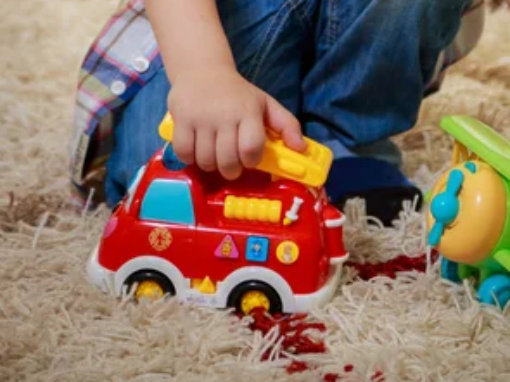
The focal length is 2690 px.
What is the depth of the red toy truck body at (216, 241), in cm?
158.7
